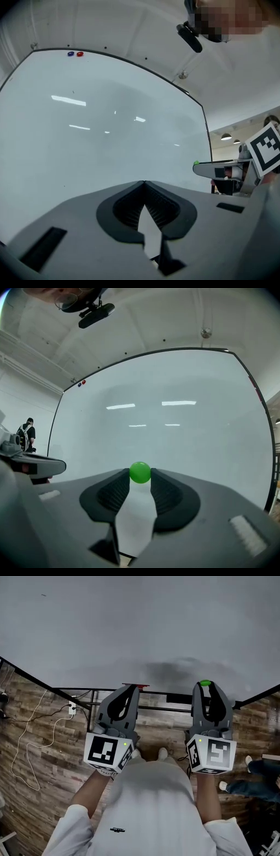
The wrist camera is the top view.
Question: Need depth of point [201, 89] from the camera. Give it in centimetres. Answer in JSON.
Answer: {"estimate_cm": 203.0}

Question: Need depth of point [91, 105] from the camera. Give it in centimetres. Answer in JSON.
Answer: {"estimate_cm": 20.1}

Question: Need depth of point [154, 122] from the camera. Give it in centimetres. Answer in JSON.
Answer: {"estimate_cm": 27.9}

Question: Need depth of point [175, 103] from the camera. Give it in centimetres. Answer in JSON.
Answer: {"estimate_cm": 36.6}

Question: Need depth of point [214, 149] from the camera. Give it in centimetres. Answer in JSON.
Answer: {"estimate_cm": 349.0}

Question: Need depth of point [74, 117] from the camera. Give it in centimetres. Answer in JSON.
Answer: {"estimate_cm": 17.8}

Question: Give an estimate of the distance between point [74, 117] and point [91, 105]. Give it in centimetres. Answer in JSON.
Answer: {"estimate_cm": 5.6}

